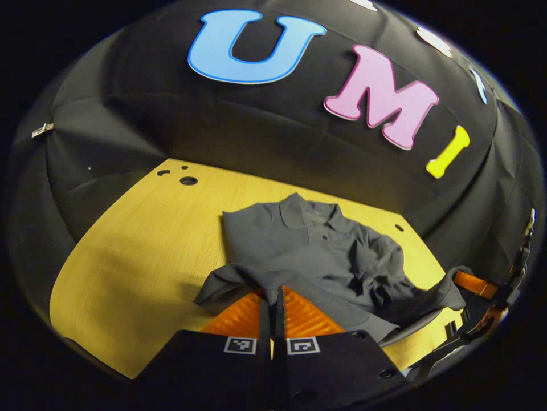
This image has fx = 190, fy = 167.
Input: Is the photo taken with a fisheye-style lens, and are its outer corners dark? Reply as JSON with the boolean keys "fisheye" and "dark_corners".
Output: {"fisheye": true, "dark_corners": true}
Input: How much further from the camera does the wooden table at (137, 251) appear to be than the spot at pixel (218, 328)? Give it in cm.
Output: 18.1 cm behind.
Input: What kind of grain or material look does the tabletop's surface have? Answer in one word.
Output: Wood
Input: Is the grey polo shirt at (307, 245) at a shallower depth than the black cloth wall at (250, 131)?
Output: yes
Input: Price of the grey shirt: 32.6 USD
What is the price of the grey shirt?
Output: 32.6 USD
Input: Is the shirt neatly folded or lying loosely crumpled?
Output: The shirt is lying loosely crumpled.
